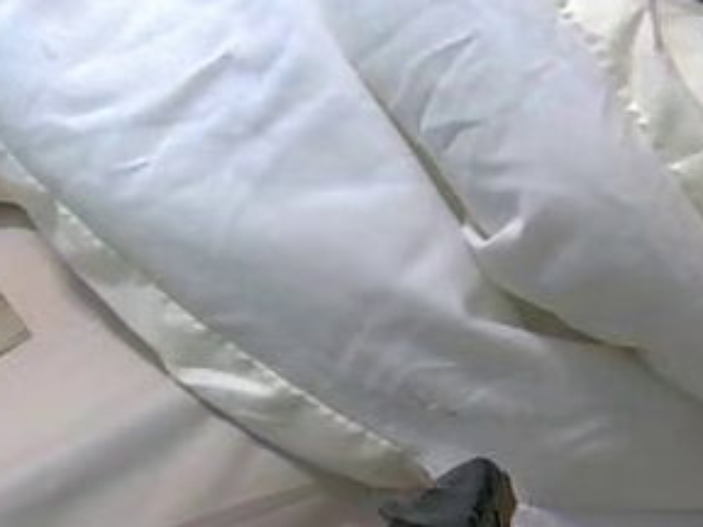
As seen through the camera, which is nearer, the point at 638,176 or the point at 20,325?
the point at 638,176

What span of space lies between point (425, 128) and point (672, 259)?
0.247ft

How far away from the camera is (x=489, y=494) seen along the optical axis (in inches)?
3.65

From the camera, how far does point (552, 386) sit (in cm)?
29.0

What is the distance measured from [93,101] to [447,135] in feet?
0.35

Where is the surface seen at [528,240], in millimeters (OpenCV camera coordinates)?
(48, -6, 264)

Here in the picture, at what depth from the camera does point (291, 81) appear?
0.954ft

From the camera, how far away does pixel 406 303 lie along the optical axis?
0.28 m

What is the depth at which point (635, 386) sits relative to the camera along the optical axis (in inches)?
11.49

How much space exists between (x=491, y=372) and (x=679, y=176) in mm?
78

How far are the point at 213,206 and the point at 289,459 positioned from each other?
0.278ft

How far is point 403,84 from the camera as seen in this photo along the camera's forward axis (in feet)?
0.91

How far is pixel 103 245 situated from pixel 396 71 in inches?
4.20

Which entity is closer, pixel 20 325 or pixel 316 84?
pixel 316 84

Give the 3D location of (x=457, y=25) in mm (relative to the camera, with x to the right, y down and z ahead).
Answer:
(29, -62, 267)

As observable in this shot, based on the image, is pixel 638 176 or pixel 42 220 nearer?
pixel 638 176

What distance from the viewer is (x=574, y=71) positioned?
0.26 m

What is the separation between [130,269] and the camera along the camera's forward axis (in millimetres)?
317

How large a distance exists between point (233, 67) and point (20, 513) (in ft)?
0.46

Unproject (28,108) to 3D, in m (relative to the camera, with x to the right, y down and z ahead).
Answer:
(-0.092, -0.044, 0.316)

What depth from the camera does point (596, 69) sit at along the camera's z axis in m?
0.26
